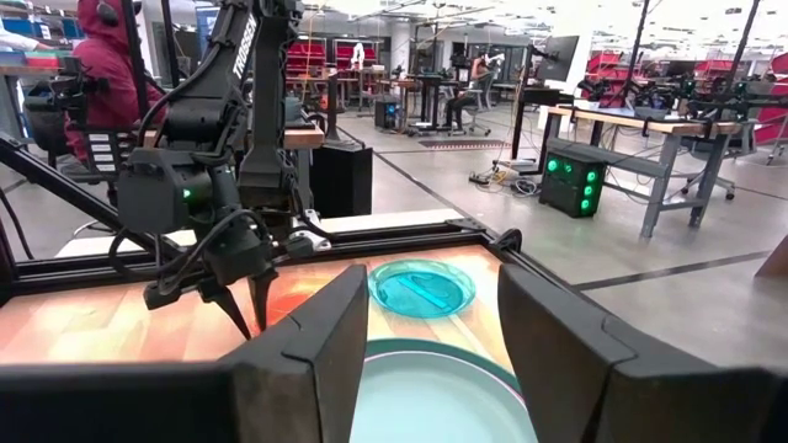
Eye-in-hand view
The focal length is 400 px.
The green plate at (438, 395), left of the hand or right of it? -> right
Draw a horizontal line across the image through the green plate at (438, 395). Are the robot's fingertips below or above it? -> above
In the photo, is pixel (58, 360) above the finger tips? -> no
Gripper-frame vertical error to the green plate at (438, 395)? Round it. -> 23 centimetres down
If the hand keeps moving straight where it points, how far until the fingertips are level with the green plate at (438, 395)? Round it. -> approximately 20 centimetres
